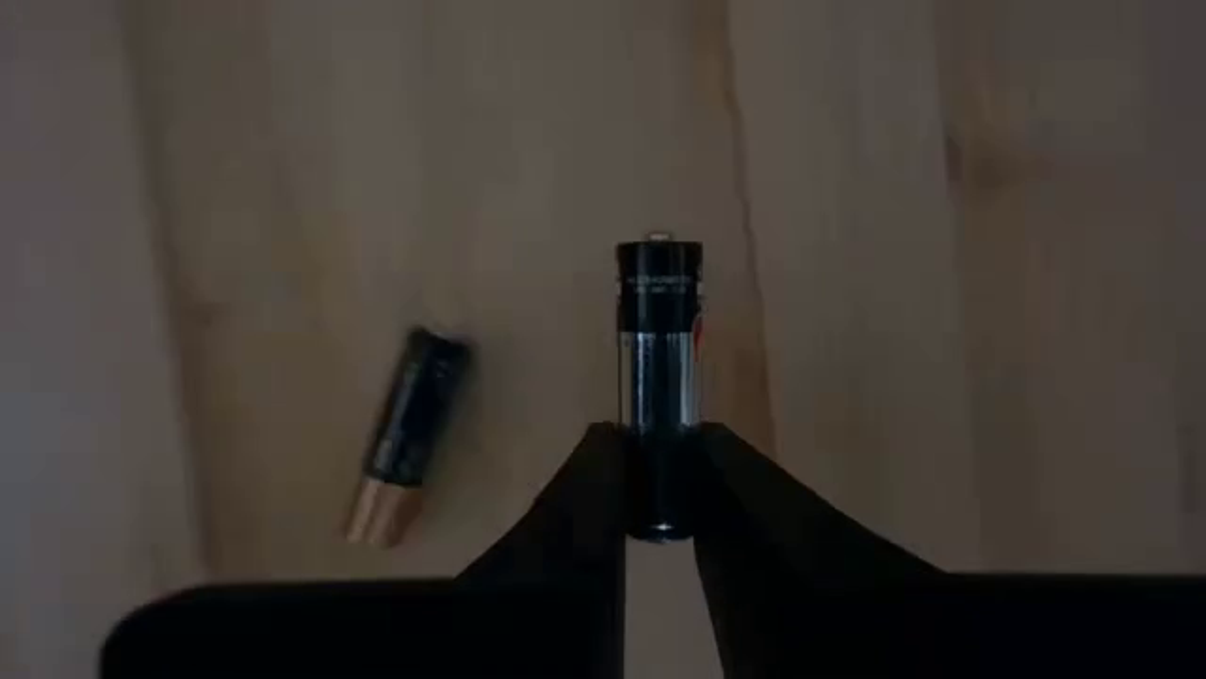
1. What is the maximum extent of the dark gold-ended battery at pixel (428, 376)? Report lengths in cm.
Around 5.2 centimetres
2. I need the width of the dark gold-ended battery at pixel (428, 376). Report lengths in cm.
Around 1.4 centimetres
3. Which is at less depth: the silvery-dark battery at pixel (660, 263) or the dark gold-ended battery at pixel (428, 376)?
The silvery-dark battery
